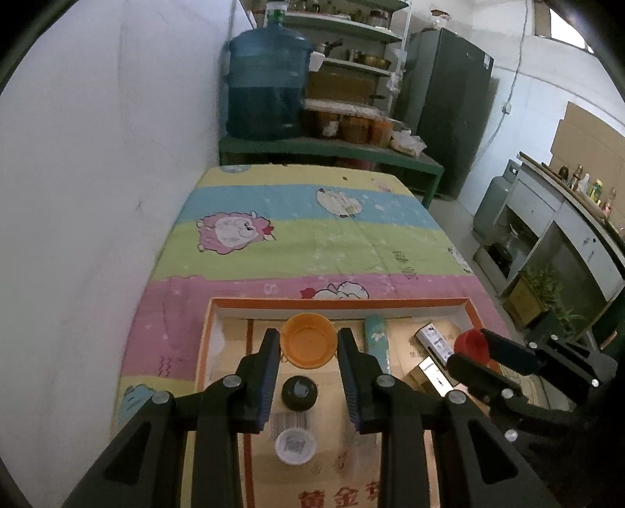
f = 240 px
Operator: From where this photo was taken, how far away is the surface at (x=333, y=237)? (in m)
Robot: 0.356
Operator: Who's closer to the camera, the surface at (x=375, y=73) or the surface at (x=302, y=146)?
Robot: surface at (x=302, y=146)
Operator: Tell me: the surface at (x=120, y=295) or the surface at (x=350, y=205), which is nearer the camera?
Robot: surface at (x=120, y=295)
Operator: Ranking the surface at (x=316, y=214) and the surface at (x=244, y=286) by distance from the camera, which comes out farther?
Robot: surface at (x=316, y=214)
